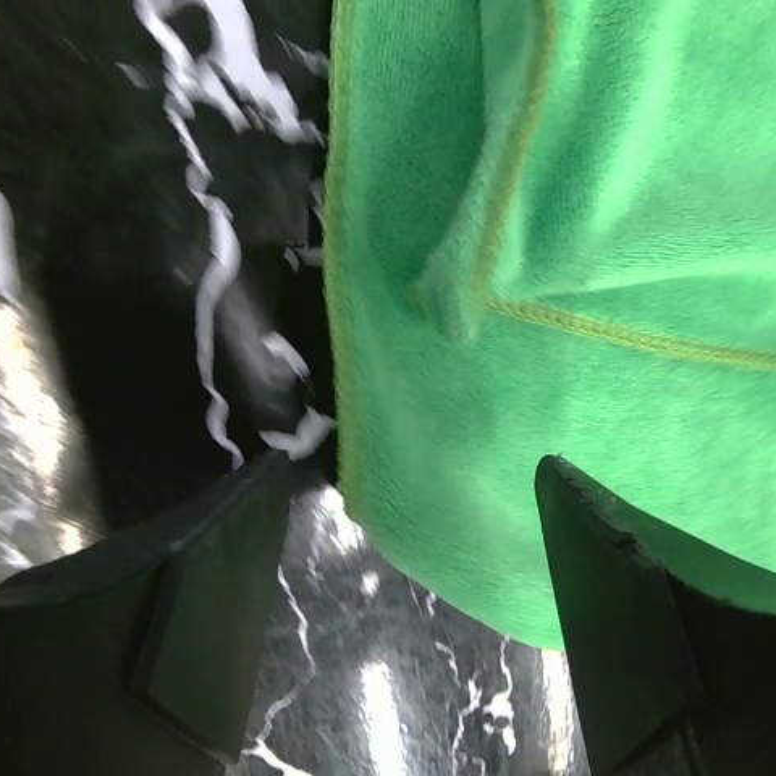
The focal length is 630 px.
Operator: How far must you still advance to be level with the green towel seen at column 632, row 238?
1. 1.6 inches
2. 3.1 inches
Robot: 1. 1.6 inches
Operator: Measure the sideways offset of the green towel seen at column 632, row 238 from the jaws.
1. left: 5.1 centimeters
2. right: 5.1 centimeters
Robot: 2. right: 5.1 centimeters
